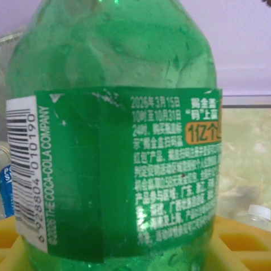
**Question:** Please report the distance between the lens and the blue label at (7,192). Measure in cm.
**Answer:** 19.8 centimetres

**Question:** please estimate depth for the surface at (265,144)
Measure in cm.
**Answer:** 44.0 centimetres

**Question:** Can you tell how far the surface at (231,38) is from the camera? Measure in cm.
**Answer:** 36.1 centimetres

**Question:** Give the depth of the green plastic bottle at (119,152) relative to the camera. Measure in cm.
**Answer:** 4.9 centimetres

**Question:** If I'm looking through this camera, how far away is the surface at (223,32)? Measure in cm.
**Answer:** 35.0 centimetres

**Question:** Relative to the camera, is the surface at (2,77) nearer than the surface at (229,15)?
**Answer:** yes

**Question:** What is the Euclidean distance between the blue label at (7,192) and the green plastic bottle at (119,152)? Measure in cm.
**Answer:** 19.6 centimetres

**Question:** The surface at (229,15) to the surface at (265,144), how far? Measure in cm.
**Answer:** 24.8 centimetres

